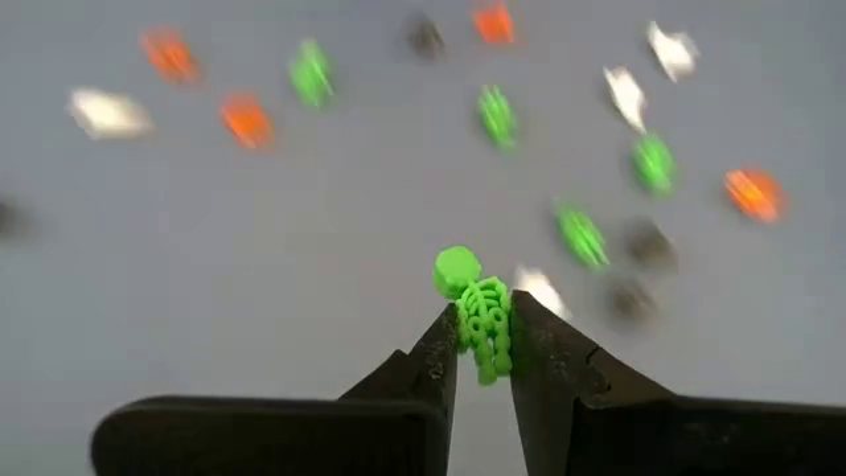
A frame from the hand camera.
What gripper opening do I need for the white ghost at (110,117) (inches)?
~1.1 in.
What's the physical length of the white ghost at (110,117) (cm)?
~4.4 cm.
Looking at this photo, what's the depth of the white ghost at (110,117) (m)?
~0.250 m.
